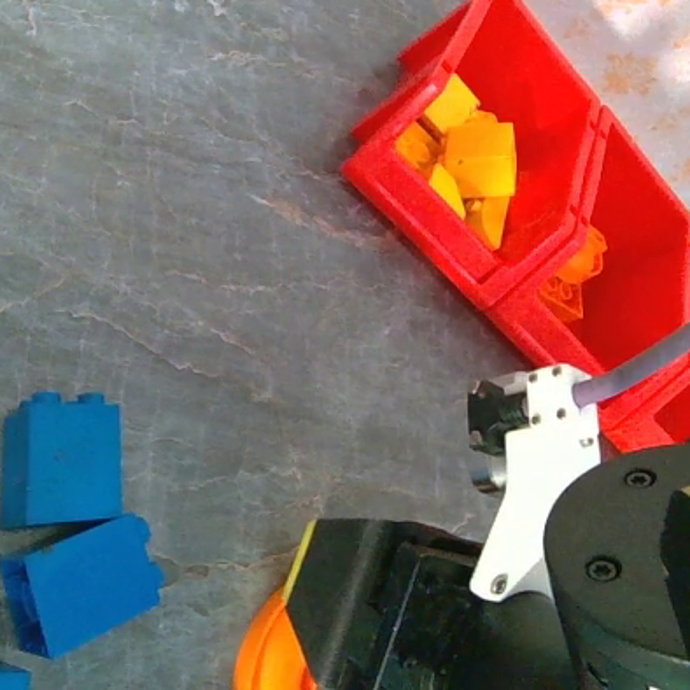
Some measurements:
> How wide is the blue lego located at column 62, row 449 from the gripper's point of view?
about 4.1cm
> Estimate how far from the lens the yellow brick located at column 463, row 104 is.
about 43.0cm
> What's the depth to the blue lego located at column 62, row 449?
about 22.8cm
